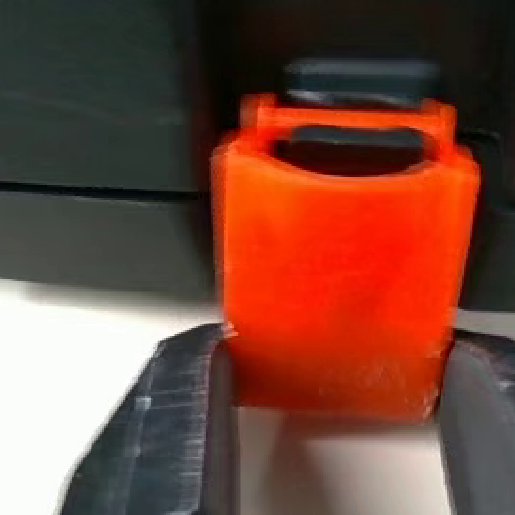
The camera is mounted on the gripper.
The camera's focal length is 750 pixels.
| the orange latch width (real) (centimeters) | 2.9 |
